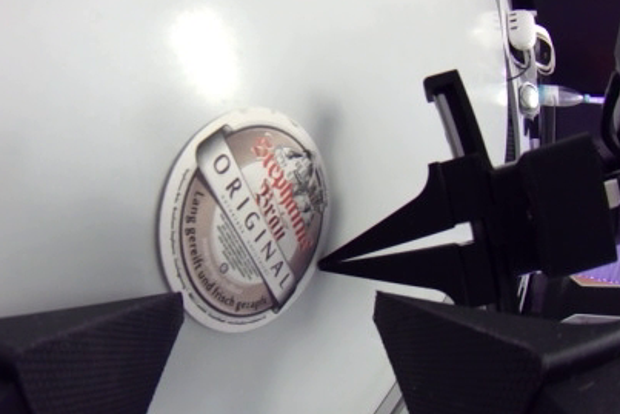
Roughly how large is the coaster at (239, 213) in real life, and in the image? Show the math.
Physical size ≈ 9.7 cm
Edge pixels: (208, 327), (274, 111)
Size in pixels = sqrt((274 - 208)^2 + (327 - 111)^2) = 226 px
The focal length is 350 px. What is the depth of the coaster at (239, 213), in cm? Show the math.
Distance from the camera = focal length * physical size / size in pixels = 350 * 9.7 / 226 = 15.0 cm
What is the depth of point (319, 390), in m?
0.215
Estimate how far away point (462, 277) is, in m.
0.136
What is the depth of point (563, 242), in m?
0.079
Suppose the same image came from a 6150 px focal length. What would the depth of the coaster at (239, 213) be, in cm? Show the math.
Distance from the camera = focal length * physical size / size in pixels = 6150 * 9.7 / 226 = 264.0 cm
